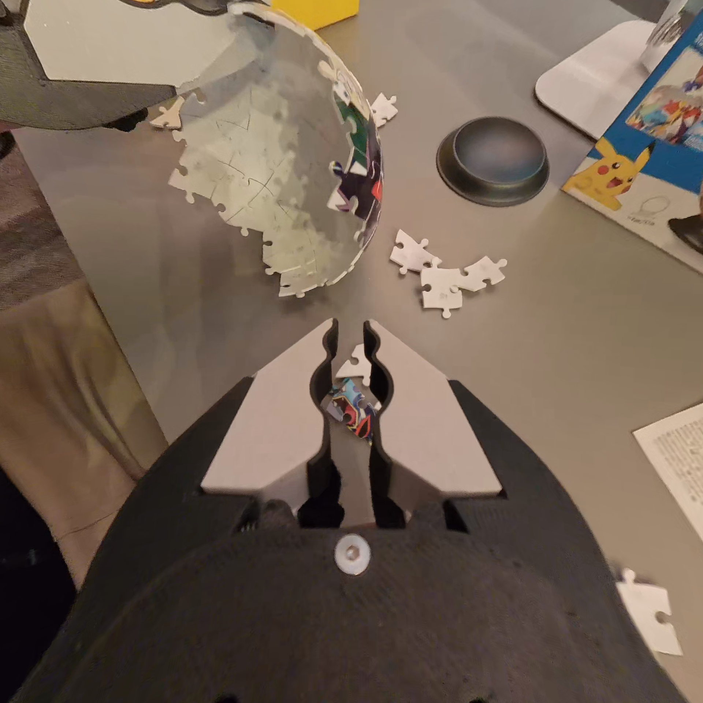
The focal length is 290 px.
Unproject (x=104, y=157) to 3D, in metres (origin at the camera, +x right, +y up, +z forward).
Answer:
(-0.214, 0.168, 0.256)

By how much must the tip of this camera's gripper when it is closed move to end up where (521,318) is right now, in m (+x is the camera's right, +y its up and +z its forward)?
(0.117, 0.008, 0.051)

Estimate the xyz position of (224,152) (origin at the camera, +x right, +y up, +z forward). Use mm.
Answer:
(-84, 132, 196)

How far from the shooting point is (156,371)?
19.6 centimetres

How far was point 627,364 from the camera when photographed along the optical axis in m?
0.192

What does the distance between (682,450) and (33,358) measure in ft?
1.384

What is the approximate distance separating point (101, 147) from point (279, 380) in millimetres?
319

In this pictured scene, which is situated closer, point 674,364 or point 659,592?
point 659,592

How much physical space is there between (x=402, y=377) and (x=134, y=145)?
325 mm

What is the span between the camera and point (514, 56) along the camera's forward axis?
0.288m

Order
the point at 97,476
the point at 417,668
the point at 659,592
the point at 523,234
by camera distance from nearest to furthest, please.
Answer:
the point at 417,668, the point at 659,592, the point at 97,476, the point at 523,234

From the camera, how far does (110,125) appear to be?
0.458 ft

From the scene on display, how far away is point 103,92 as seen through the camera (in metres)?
0.111

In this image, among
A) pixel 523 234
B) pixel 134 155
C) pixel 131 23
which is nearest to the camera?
pixel 131 23

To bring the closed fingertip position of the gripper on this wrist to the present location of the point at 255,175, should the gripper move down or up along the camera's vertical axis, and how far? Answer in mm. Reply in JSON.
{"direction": "up", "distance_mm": 111}

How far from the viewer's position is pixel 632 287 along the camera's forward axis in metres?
0.209

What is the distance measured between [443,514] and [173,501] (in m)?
0.055

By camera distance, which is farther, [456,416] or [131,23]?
[131,23]

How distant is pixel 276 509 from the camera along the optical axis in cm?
5.9

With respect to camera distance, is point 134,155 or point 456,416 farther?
point 134,155

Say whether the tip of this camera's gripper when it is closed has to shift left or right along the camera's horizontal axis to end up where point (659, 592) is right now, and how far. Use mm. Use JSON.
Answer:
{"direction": "right", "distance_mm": 157}

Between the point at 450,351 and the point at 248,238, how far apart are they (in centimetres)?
17.2

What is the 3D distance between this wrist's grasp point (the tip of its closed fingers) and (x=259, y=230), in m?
0.125

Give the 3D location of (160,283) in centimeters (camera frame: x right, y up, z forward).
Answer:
(-14.1, 5.0, 21.7)

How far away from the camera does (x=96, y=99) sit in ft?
0.365

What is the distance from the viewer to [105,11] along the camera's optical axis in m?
0.102

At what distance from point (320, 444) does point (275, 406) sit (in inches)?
0.74
